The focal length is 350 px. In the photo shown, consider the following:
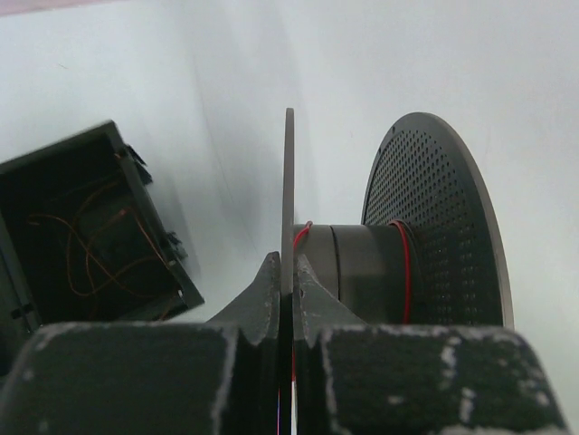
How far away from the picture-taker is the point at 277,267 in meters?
0.12

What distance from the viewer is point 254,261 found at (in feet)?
1.23

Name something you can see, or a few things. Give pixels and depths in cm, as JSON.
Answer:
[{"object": "hub", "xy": [362, 266], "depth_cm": 18.4}]

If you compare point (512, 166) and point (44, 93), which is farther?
point (512, 166)

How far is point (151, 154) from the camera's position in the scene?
1.277ft

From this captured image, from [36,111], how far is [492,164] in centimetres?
53.2

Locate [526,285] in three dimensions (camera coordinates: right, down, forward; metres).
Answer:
(0.265, 0.074, 0.398)

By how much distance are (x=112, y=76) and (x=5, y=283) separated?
0.25 metres

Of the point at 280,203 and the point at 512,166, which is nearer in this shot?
the point at 280,203

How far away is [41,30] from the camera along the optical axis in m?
0.41

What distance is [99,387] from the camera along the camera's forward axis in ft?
0.10

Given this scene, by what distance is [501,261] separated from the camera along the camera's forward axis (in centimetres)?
12.1

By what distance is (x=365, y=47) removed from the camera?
44.6 cm

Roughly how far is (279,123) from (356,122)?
0.09 m

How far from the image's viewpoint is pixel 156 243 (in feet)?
0.97

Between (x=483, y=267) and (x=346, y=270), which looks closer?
(x=483, y=267)

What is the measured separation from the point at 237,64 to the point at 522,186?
0.38m

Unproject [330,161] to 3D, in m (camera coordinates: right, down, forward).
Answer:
(0.044, -0.067, 0.408)
